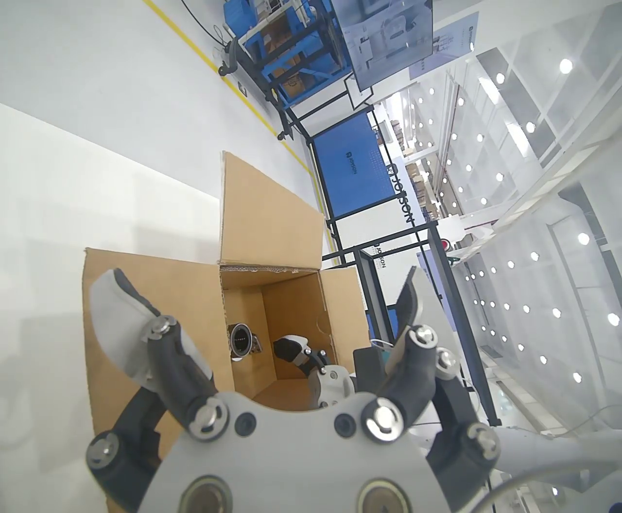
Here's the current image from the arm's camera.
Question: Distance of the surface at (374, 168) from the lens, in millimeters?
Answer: approx. 3263 mm

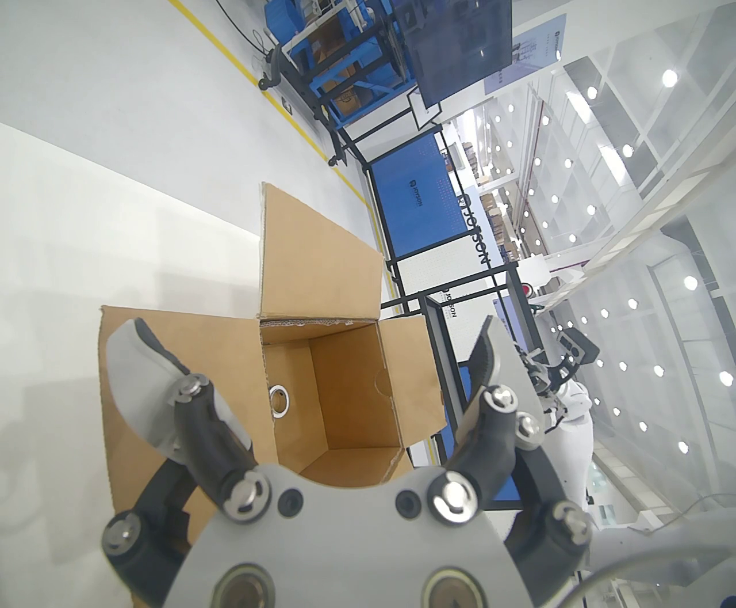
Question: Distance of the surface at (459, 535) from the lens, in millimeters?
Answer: approx. 55 mm

